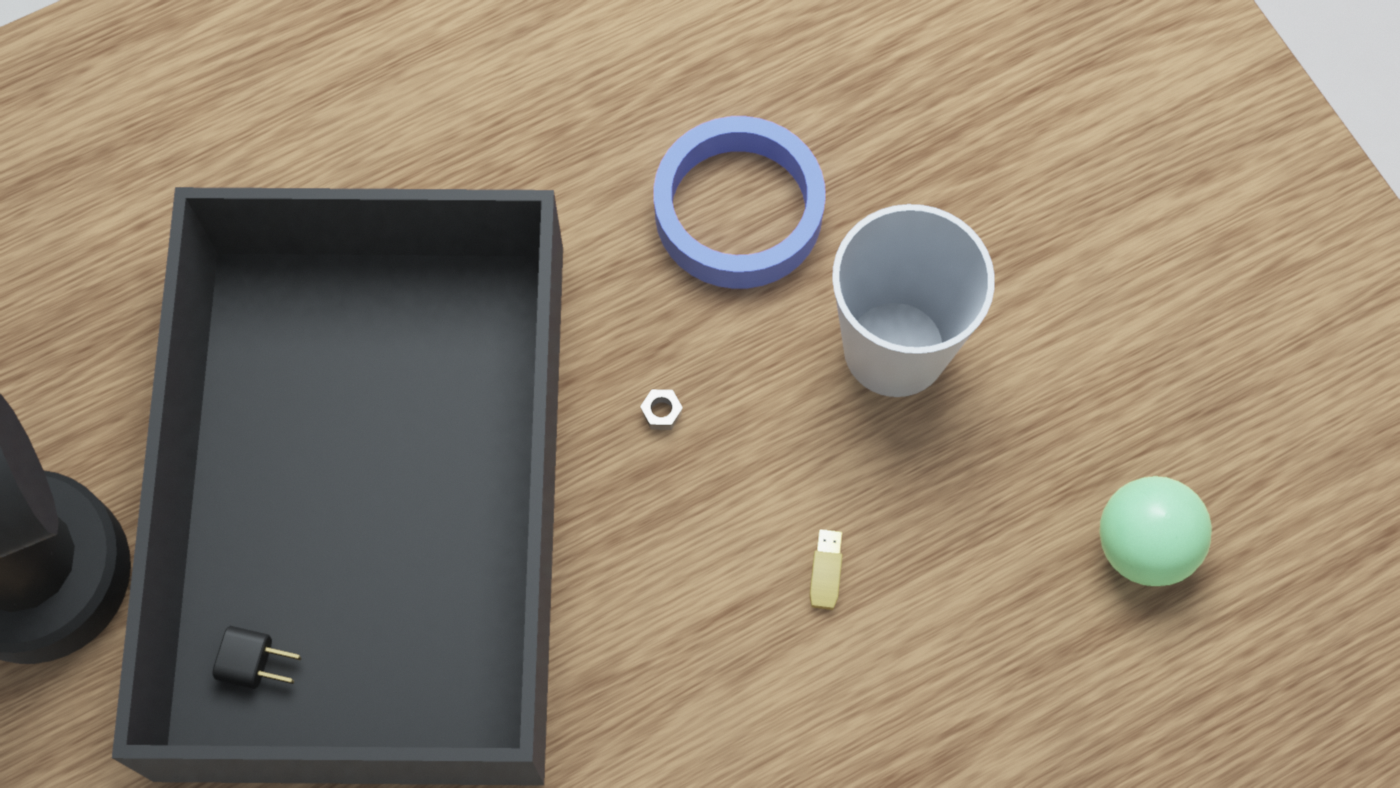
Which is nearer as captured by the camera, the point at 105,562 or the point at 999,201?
the point at 105,562

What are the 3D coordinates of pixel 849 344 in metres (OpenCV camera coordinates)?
(0.078, -0.026, 1.017)

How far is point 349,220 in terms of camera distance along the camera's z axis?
1048mm

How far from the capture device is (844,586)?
3.374ft

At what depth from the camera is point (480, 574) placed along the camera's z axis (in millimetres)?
1028

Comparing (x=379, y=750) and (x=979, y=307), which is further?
(x=979, y=307)

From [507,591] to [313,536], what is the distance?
109mm

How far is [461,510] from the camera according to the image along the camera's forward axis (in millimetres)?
1040

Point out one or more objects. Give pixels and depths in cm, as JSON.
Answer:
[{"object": "plug", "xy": [826, 570], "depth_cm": 102.4}, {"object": "charger", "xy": [246, 658], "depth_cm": 99.6}]

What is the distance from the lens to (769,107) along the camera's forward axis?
1125mm

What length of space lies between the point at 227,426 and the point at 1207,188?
56.5 cm

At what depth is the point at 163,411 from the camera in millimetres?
984

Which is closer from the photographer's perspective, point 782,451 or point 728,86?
point 782,451

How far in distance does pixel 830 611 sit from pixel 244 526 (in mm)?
315

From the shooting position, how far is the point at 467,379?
1.065 m

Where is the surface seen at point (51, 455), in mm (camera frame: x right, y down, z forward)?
(-352, 33, 1054)

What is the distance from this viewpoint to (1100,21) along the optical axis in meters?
1.144

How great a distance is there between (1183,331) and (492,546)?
0.398 metres
